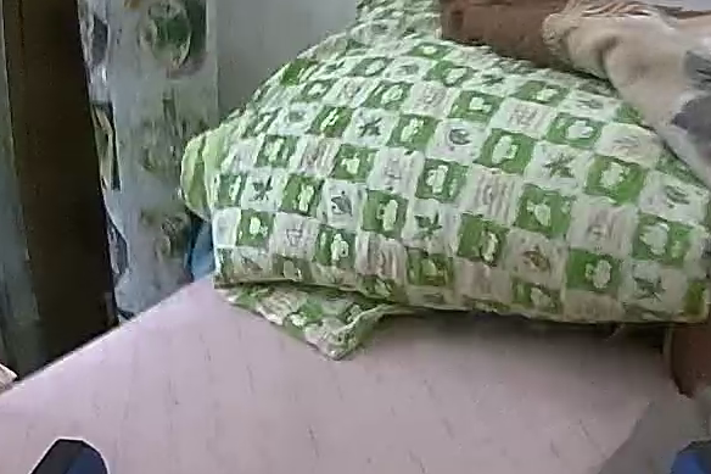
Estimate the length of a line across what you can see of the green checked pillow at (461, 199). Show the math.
Physical span ≈ 37.0 cm
Endpoints: (291, 335), (604, 86)
Span in the image = √((604 − 291)² + (335 − 86)²) = 400 px
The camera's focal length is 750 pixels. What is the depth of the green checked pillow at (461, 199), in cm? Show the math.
Depth = focal length × physical span / span in the image = 750 × 37.0 / 400 = 69.4 cm
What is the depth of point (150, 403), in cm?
60.5
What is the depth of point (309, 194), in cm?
70.6
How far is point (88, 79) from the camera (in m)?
1.027
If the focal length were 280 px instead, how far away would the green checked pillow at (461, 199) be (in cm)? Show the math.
Depth = focal length × physical span / span in the image = 280 × 37.0 / 400 = 25.9 cm
